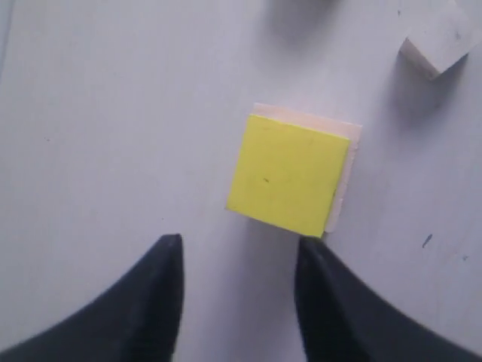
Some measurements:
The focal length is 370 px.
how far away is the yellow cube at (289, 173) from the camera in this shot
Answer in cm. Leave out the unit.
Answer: 21
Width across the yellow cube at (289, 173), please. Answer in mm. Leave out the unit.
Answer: 57
